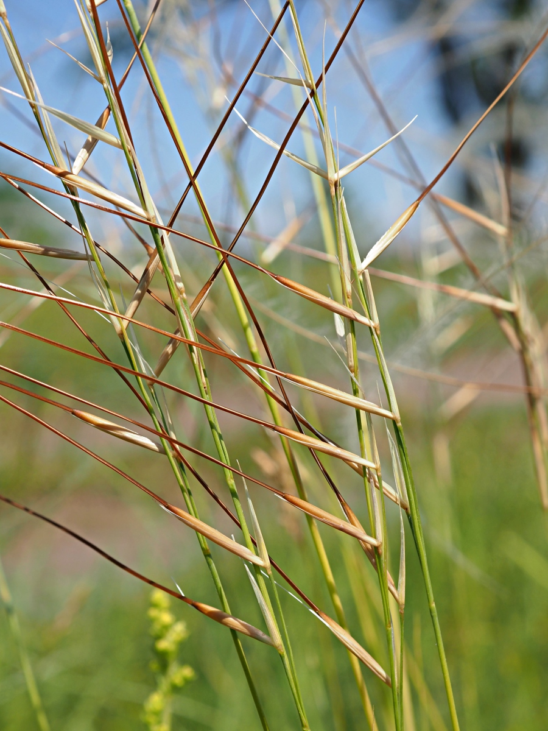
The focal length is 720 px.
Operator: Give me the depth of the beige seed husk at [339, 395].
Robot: 8 centimetres.
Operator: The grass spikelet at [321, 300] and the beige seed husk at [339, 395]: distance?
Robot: 1 centimetre.
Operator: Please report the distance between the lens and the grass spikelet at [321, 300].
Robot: 8 centimetres.
